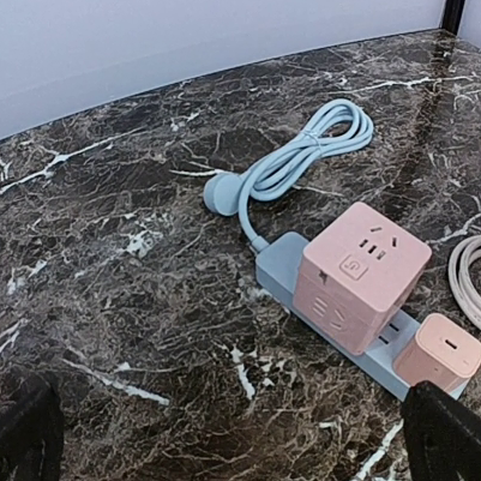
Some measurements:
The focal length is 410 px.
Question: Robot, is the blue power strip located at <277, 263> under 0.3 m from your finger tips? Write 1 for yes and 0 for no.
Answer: 1

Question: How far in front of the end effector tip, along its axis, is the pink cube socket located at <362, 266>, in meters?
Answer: 0.119 m

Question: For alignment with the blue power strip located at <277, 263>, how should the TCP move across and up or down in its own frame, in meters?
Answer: right: 0.032 m / down: 0.076 m

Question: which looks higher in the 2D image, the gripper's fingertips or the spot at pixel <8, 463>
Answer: the gripper's fingertips

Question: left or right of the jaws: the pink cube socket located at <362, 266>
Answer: right

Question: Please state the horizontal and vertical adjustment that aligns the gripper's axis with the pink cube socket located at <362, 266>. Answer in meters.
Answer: right: 0.070 m / down: 0.036 m

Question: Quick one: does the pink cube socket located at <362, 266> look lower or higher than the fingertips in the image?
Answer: higher

